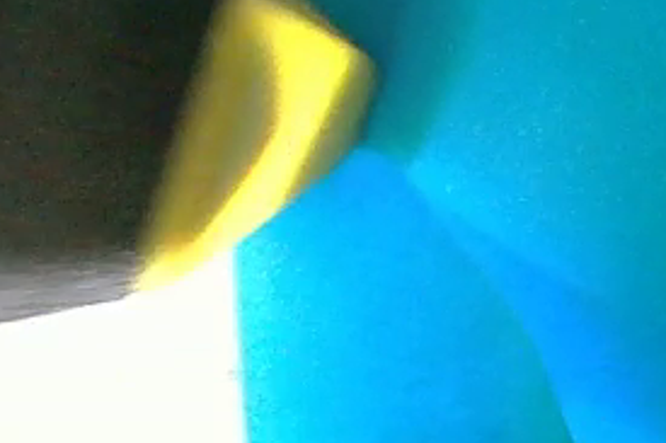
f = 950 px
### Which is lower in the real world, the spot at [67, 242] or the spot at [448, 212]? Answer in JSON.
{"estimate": "spot at [448, 212]"}

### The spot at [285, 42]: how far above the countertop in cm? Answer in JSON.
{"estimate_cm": 3.2}

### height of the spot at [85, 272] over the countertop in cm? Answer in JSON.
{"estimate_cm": 4.3}

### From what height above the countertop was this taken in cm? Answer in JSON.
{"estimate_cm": 11.5}

